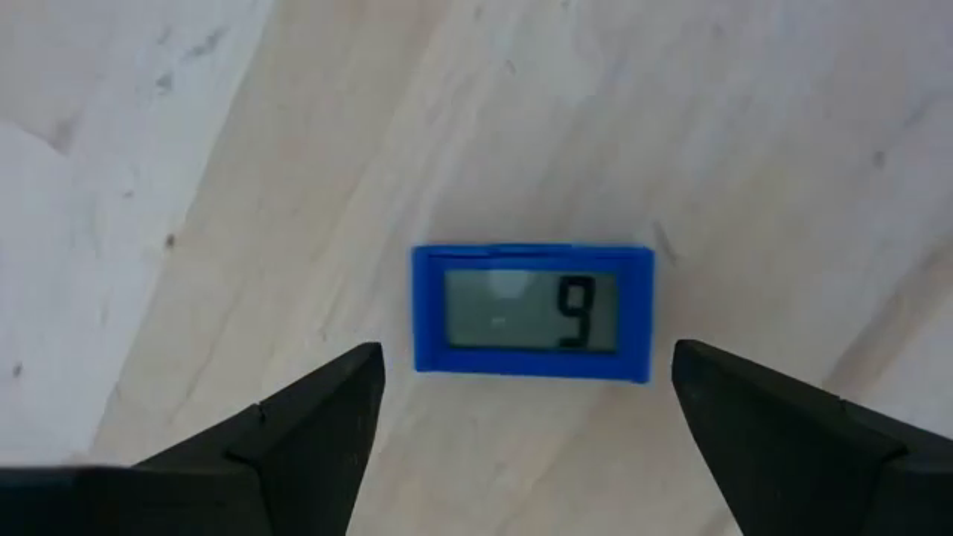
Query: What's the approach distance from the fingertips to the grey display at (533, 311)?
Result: 32 millimetres forward.
